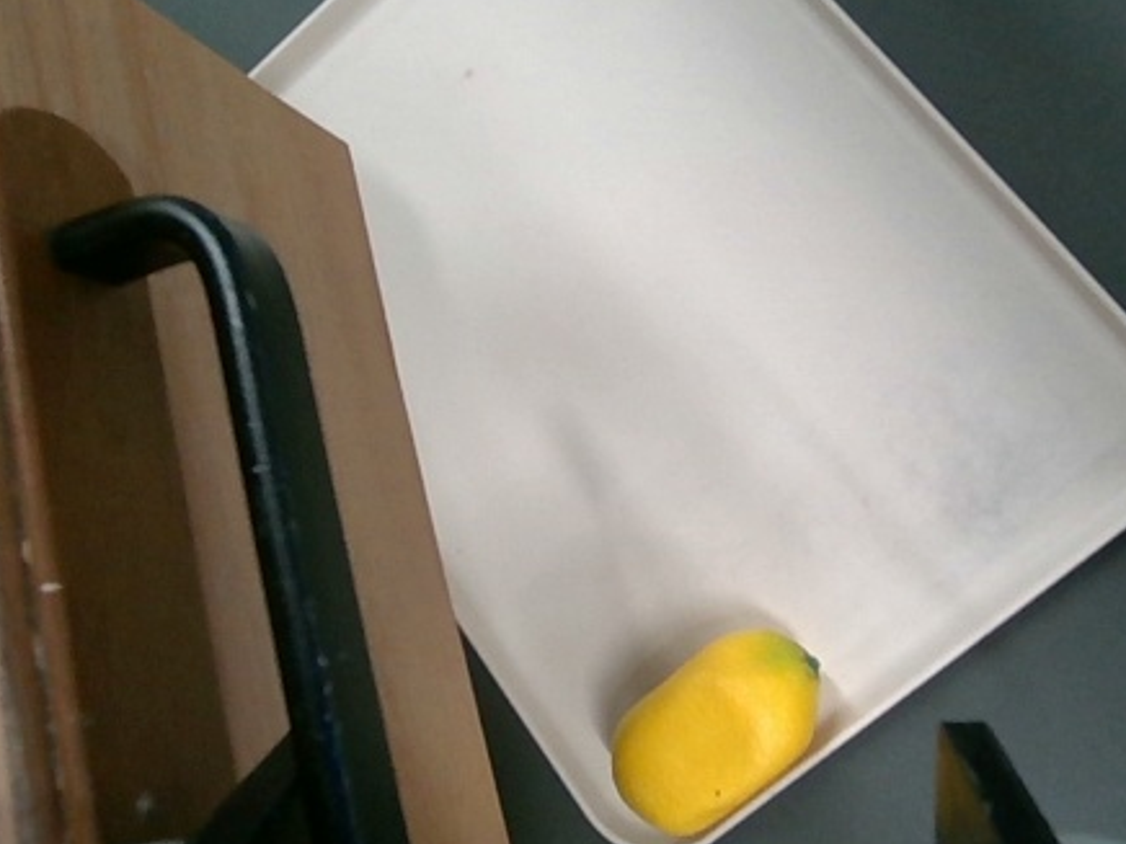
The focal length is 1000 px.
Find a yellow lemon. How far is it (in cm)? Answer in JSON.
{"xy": [726, 721], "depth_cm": 33.5}
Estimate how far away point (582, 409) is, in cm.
40.6
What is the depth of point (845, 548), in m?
0.375
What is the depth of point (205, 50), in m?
0.221
